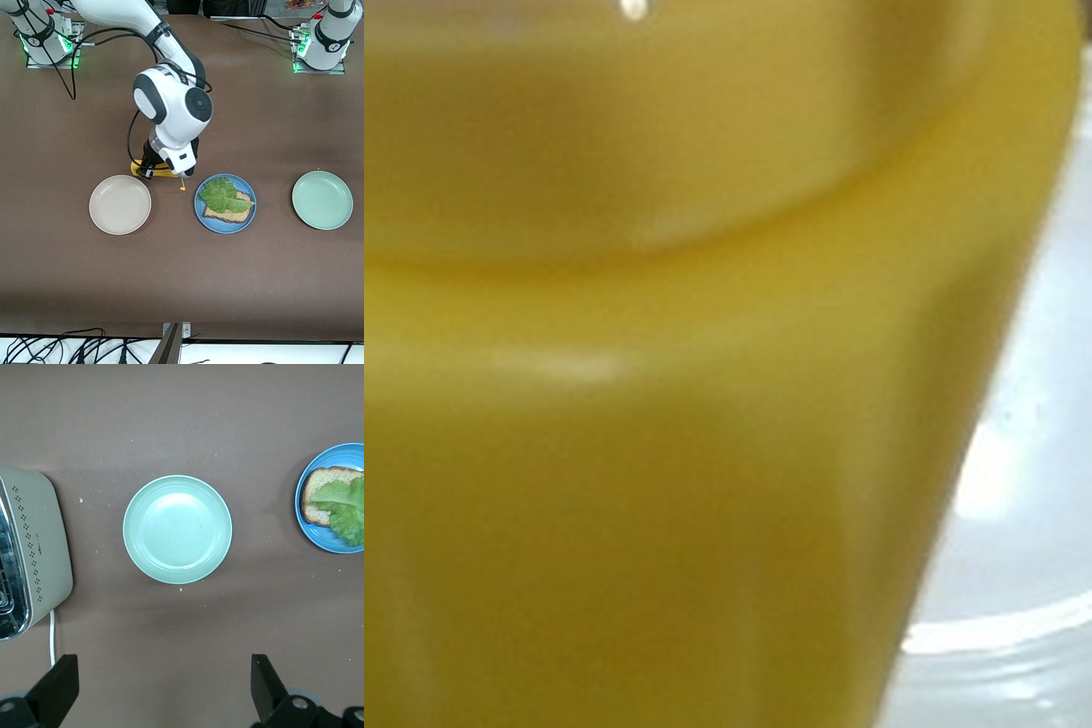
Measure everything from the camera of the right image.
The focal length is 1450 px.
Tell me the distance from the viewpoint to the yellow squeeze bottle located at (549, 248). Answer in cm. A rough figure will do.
Somewhere near 16 centimetres.
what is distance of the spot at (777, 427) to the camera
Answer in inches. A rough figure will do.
It's roughly 7 inches from the lens.
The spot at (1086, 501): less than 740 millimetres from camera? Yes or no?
Yes
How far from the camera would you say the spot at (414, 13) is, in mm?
That's 164 millimetres.
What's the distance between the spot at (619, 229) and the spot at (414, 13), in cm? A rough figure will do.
The distance is about 3 centimetres.
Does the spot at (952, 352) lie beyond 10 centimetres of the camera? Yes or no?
Yes
